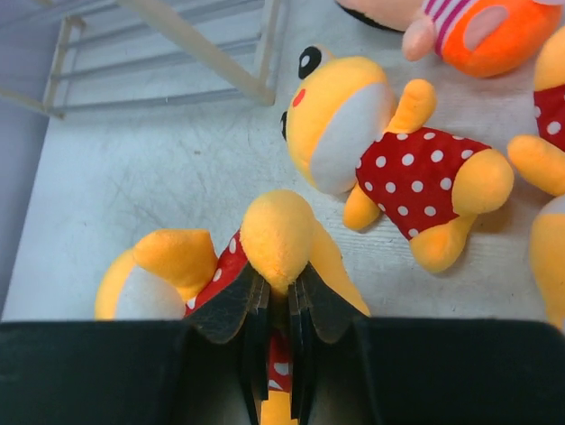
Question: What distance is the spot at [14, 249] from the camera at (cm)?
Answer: 64.2

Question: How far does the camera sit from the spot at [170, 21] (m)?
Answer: 0.272

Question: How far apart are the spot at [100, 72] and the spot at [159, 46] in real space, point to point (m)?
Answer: 0.143

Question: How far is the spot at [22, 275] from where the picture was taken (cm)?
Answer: 60.5

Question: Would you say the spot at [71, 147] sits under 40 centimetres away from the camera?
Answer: No.

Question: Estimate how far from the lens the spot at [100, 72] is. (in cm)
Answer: 58.7

